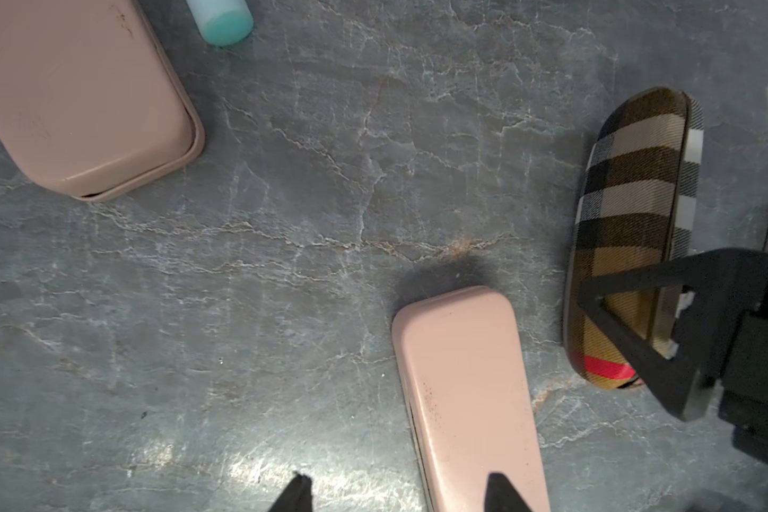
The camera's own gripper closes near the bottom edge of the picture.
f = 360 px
Alignment to the teal handle at (221, 11), two components please: lateral and vertical.
left by 7.6 centimetres, up by 12.1 centimetres

Would the gripper have to move left or right to meet the pink case at (467, 408)?
right

How deep is the teal handle at (221, 11) relative to the fingertips, in the gripper's pointing direction?
13.5 centimetres

